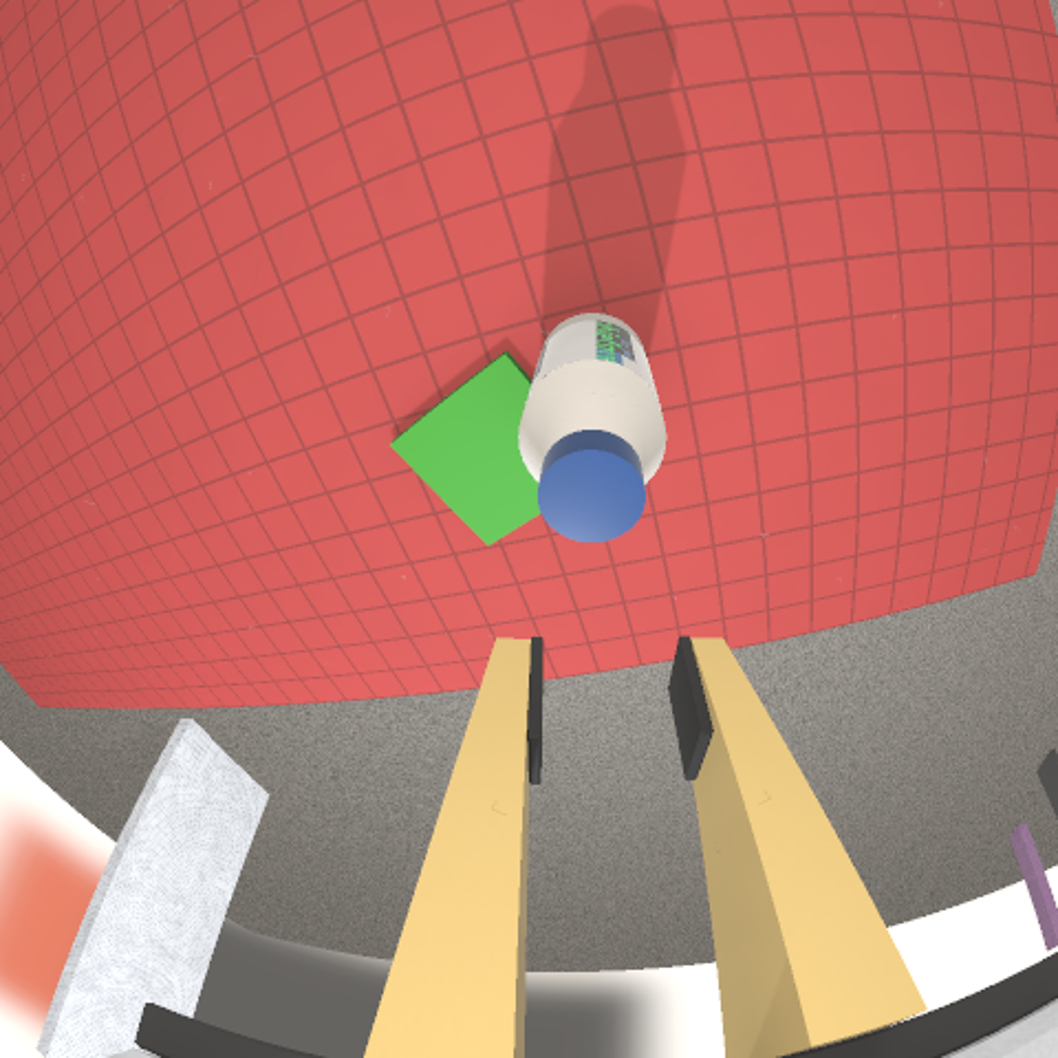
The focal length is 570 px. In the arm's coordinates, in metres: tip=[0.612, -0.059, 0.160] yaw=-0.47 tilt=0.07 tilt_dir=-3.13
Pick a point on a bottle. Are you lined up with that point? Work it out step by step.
Bottle: pixel (591, 428)
Going straight down, the gripper lands at: (604, 461)
Offset right in the image ≈ -0.003 m
Offset up in the image ≈ 0.002 m
Image right, in the arm's axes = (cos(yaw), sin(yaw)) = (cos(-0.47), sin(-0.47)) = (0.892, -0.453)
Image up, in the arm's axes = (-sin(yaw), cos(yaw)) = (0.453, 0.892)
Move = offset right · image right + offset up · image up = -0.003 · (0.892, -0.453) + 0.002 · (0.453, 0.892) = (-0.002, 0.003) m
Goal = tip + move = (0.612, -0.059) + (-0.002, 0.003) = (0.610, -0.056) m
Distance to move = √((-0.002)² + 0.003²) = 0.004 m
Lined up (within 0.02 m)? 0.004 < 0.02, so yes
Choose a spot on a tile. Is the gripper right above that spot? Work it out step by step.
Tile: pixel (477, 450)
Going straight down, the gripper lands at: (604, 461)
Offset right in the image ≈ -0.058 m
Offset up in the image ≈ -0.056 m
Image right, in the arm's axes = (cos(yaw), sin(yaw)) = (cos(-0.47), sin(-0.47)) = (0.892, -0.453)
Image up, in the arm's axes = (-sin(yaw), cos(yaw)) = (0.453, 0.892)
Move = offset right · image right + offset up · image up = -0.058 · (0.892, -0.453) + (-0.056) · (0.453, 0.892) = (-0.077, -0.024) m
Goal = tip + move = (0.612, -0.059) + (-0.077, -0.024) = (0.535, -0.083) m
Distance to move = √((-0.077)² + (-0.024)²) = 0.081 m
Lined up (within 0.02 m)? 0.081 ≥ 0.02, so no
